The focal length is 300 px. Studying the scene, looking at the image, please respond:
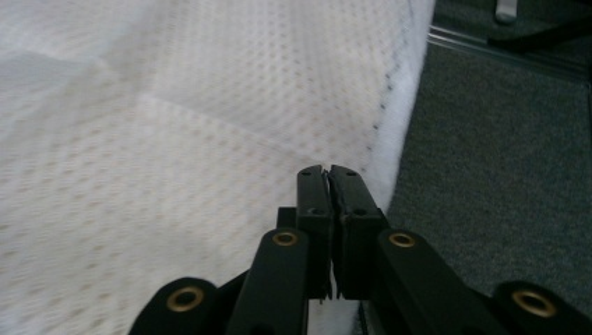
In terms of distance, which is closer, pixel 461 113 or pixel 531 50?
pixel 461 113

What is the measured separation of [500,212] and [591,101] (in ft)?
1.665

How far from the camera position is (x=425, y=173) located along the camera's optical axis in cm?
82.7

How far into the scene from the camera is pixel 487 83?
951 millimetres

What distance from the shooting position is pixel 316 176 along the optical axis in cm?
9.9

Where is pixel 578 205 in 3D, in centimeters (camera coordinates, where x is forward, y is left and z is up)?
(80.4, -75.5, -10.3)

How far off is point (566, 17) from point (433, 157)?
0.763 metres

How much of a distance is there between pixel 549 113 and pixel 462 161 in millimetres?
340

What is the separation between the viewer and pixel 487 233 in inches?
30.33

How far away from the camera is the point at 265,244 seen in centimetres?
6.6

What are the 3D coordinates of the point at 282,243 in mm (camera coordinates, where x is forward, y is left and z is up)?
(67, 3, -17)

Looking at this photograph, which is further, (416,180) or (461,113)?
(461,113)

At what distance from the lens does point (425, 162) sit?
2.756 feet

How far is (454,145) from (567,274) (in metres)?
0.405

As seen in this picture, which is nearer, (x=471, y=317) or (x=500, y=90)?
(x=471, y=317)

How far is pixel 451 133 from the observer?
87.9 cm

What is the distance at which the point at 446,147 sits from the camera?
86.0 cm
